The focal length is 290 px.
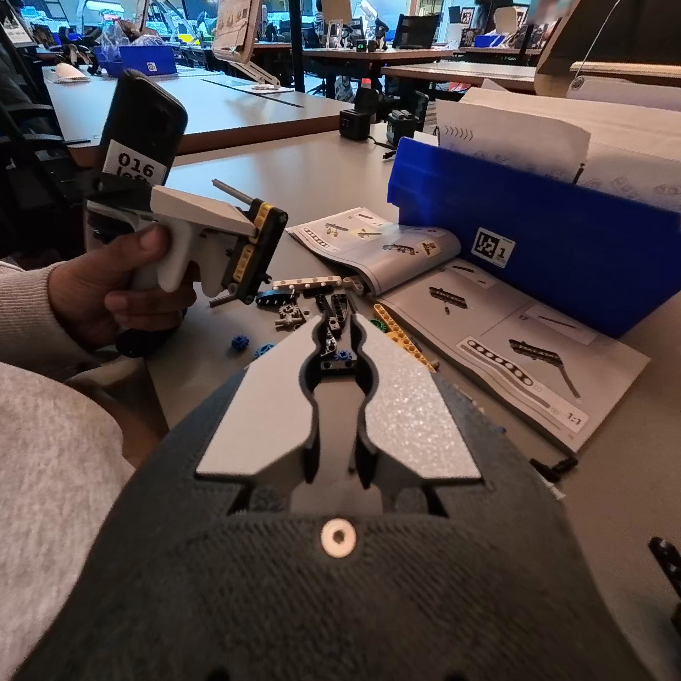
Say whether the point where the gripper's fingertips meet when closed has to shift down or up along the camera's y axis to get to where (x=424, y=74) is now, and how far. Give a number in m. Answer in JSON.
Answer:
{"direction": "up", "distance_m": 1.587}

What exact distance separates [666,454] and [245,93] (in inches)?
55.49

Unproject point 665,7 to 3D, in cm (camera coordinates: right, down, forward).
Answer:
(31.3, -32.0, 27.5)

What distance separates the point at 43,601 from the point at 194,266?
193 millimetres

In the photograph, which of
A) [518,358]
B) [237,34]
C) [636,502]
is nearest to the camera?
[636,502]

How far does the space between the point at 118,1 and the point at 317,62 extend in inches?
190.17

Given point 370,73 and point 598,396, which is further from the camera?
point 370,73

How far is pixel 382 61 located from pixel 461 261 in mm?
2677

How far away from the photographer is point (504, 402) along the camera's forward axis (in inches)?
7.99

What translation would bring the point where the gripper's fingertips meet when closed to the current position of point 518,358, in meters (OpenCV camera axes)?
(0.140, 0.028, 0.073)

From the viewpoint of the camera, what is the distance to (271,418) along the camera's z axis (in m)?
0.077

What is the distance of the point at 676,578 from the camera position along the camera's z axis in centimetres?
12.0

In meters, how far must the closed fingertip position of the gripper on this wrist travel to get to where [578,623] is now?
0.129

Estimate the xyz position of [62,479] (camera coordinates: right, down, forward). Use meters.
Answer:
(-0.129, 0.065, 0.133)

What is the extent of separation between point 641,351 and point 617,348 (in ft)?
0.081

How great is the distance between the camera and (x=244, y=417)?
0.077 m

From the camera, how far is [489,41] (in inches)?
131.71

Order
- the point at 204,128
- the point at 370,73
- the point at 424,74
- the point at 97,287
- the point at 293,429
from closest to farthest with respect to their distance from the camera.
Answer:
the point at 293,429 < the point at 97,287 < the point at 204,128 < the point at 424,74 < the point at 370,73

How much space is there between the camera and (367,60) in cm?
207.3

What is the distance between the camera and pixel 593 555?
0.473ft

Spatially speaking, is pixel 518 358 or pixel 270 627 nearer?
pixel 270 627

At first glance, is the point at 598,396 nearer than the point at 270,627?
No

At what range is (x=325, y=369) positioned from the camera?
21.4 centimetres

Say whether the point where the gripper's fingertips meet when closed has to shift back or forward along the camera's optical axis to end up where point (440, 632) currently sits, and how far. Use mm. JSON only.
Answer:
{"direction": "back", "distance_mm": 113}

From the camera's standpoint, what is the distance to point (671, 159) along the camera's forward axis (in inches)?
6.72

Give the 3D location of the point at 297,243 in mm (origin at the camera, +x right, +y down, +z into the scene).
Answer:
(-53, -121, 356)

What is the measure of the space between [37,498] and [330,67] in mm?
3209
